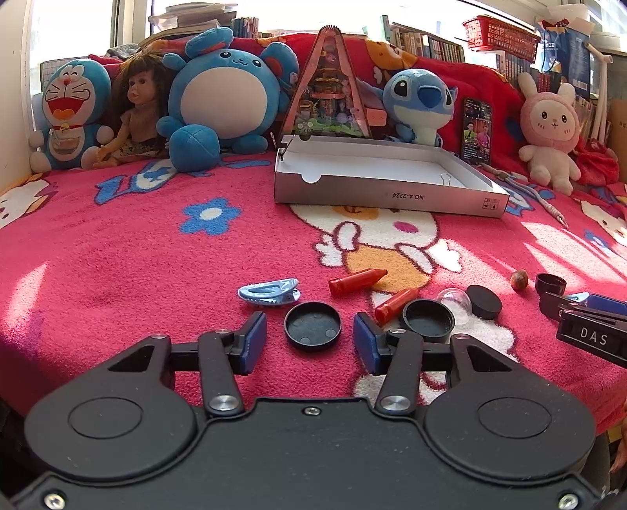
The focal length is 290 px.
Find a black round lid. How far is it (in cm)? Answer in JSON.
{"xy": [312, 325], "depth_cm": 16.6}
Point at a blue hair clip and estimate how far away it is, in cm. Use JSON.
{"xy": [269, 292], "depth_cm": 18.3}
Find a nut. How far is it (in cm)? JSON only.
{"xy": [518, 279], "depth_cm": 20.9}
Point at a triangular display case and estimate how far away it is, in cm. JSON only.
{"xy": [331, 90], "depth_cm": 48.7}
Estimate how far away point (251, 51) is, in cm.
46.9
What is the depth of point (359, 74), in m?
0.546
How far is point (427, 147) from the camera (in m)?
0.507
